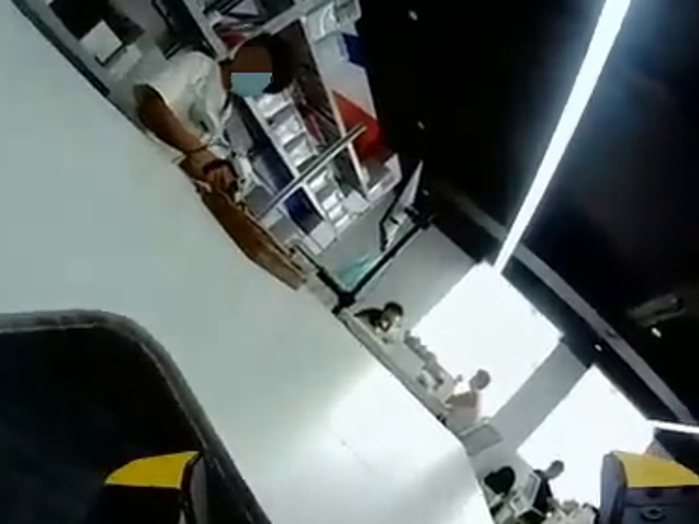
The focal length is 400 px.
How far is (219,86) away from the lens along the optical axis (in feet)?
4.427

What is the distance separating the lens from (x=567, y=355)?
4978mm

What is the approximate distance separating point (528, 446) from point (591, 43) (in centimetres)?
501.1

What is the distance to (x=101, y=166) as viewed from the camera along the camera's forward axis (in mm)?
396

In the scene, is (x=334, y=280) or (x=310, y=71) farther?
(x=310, y=71)

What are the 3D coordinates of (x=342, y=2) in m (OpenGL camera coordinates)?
(-0.105, 1.776, -2.291)

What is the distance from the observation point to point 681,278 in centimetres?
250.7

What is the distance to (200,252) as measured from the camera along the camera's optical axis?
0.529m

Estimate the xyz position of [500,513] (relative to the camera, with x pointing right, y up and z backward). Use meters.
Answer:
(1.785, -3.104, -3.879)

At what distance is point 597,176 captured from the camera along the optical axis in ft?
8.848

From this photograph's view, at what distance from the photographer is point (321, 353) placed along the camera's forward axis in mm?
687

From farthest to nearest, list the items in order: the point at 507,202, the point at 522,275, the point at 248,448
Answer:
the point at 522,275
the point at 507,202
the point at 248,448

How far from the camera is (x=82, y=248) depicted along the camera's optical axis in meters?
0.229

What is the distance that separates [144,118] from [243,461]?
1.224 m

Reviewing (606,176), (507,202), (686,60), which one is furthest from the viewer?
(507,202)

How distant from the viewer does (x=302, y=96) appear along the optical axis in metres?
3.331

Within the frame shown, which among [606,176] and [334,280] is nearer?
[334,280]

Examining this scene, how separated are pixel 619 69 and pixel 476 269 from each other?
151.61 inches

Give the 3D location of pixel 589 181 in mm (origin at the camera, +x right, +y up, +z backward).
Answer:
(1988, 707, -2820)

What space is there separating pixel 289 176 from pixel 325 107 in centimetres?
76.2

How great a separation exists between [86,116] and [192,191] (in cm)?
46.6

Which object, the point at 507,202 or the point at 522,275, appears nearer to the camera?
the point at 507,202

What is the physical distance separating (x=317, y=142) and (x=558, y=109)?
2145 millimetres
